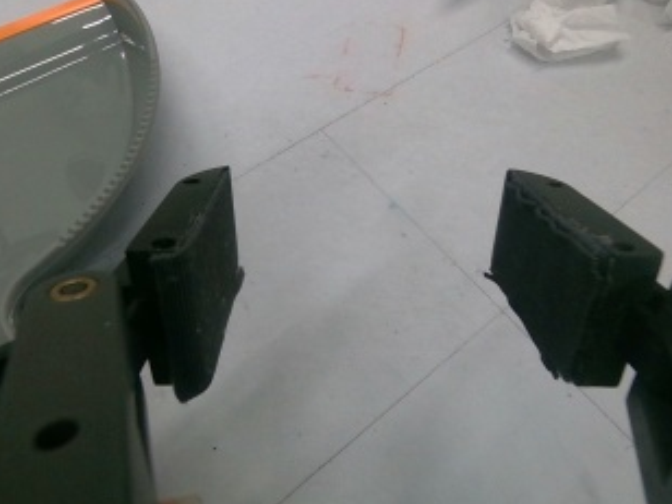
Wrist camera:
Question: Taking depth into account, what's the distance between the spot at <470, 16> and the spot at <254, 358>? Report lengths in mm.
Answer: 175mm

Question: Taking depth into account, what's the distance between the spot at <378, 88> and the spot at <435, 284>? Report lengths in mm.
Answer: 87mm

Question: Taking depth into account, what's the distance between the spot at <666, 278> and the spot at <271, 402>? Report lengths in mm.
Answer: 129mm

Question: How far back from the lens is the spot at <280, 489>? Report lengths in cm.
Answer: 12.3cm

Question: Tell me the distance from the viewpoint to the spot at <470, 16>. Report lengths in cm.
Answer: 20.9cm

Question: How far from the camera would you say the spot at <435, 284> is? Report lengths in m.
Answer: 0.151m

